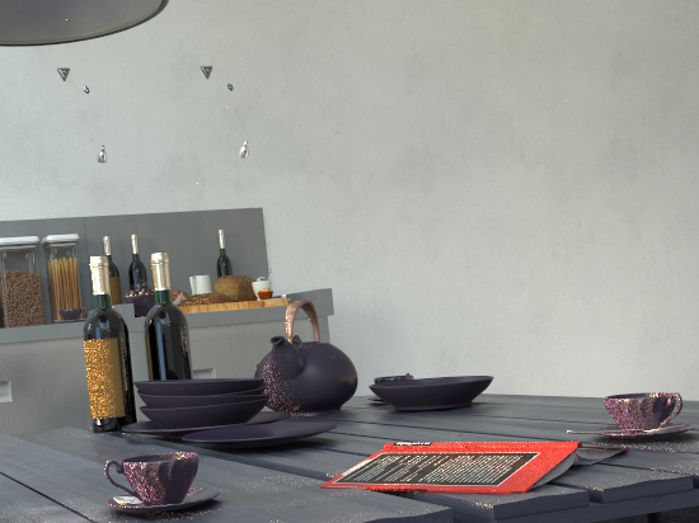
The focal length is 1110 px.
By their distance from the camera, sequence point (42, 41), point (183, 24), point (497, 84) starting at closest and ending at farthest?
point (42, 41)
point (183, 24)
point (497, 84)

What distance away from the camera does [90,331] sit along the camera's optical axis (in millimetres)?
2100

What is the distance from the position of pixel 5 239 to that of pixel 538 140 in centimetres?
253

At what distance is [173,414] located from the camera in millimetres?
1815

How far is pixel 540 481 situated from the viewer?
111 cm

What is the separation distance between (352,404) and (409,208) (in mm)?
2666

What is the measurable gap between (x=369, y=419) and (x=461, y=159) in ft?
10.7

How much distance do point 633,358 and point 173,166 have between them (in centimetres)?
238

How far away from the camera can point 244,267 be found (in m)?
4.61

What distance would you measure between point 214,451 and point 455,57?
12.4 feet

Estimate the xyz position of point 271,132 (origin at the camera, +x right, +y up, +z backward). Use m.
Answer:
(-0.32, 0.54, -4.74)

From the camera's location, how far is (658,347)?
555cm

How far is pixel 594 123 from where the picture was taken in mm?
5492

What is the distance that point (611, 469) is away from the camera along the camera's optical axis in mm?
1195

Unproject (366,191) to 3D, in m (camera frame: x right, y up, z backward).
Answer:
(0.07, 0.30, -4.92)

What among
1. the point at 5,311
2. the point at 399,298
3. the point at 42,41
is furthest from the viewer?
the point at 399,298

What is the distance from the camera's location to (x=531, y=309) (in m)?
5.25

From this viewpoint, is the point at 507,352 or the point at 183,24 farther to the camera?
the point at 507,352

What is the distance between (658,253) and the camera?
5.60 metres

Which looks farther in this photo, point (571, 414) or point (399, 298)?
point (399, 298)

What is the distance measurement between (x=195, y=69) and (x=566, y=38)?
6.00ft

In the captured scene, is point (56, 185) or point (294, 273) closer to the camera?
point (56, 185)

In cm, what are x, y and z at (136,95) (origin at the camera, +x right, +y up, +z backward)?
(-85, 67, -448)
